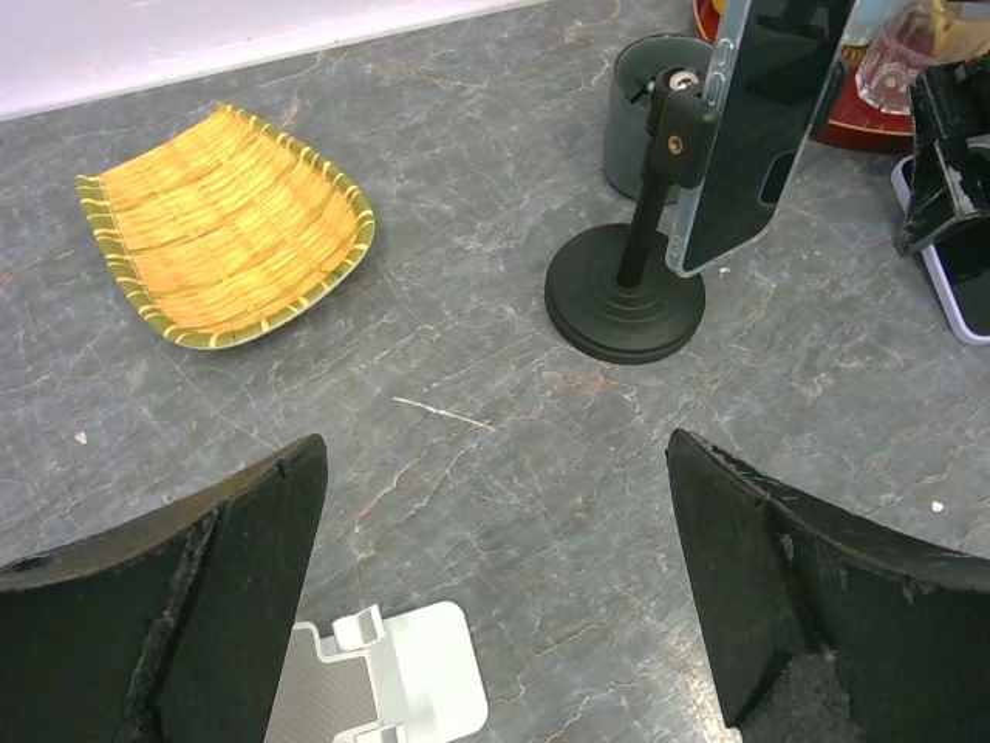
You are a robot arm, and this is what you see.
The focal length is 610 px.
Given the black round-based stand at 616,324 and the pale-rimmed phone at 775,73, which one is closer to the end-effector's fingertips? The pale-rimmed phone.
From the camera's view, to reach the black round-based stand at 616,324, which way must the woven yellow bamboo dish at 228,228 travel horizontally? Right.
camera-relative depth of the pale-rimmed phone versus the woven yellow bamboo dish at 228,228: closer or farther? Closer.
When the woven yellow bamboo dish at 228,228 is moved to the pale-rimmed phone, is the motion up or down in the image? Up.
